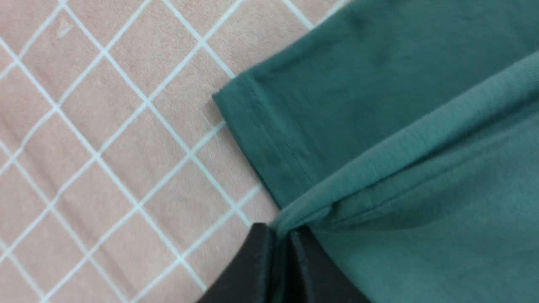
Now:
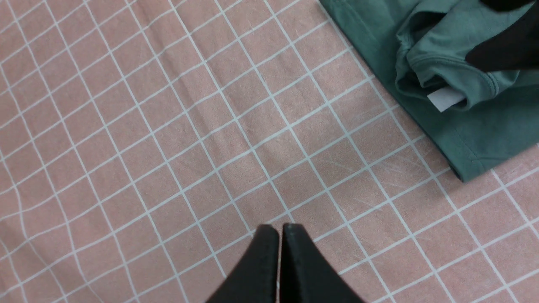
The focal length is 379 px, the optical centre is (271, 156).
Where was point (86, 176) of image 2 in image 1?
out of view
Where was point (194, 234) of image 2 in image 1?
out of view
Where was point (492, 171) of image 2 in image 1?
out of view
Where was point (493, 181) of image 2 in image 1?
out of view
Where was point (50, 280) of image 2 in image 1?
out of view
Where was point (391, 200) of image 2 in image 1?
out of view
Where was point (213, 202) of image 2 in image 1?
out of view
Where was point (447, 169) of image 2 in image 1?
out of view
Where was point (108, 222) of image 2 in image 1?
out of view
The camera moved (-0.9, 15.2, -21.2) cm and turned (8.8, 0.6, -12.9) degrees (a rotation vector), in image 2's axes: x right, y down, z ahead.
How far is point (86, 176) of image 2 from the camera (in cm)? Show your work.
Same point in image 1: out of view, so can't triangulate
Estimated depth ≈ 45.7 cm
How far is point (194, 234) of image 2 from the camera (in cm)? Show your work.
Same point in image 1: out of view, so can't triangulate
Estimated depth ≈ 42.0 cm
